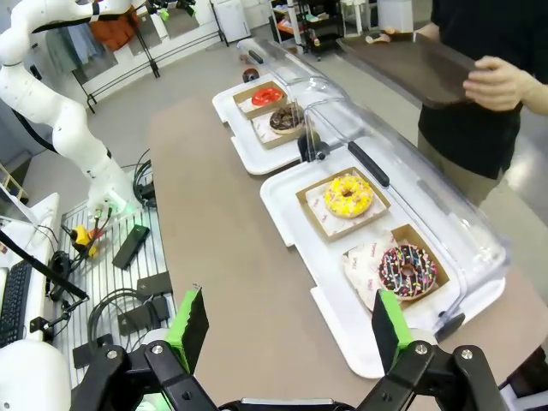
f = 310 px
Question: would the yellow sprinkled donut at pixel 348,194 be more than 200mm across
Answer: No.

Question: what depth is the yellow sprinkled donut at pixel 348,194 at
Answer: 608mm.

